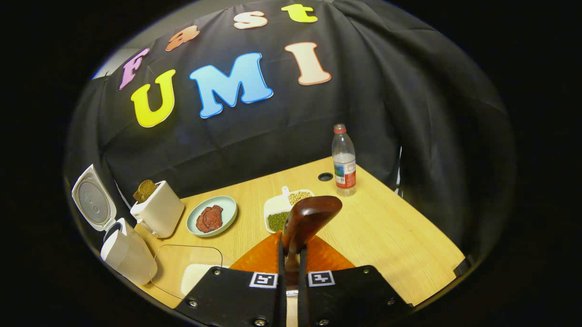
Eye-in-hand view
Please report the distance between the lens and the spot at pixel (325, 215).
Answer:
79 mm
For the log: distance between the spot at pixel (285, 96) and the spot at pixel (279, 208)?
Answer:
534 mm
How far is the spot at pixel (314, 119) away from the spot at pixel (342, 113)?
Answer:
155 mm
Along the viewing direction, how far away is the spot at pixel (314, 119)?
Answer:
689 mm
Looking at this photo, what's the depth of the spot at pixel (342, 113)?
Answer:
694 mm
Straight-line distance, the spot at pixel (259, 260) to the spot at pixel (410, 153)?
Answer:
738 mm
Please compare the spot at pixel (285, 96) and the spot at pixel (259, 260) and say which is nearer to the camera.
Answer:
the spot at pixel (259, 260)
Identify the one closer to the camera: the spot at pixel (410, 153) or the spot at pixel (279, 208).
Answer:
the spot at pixel (279, 208)
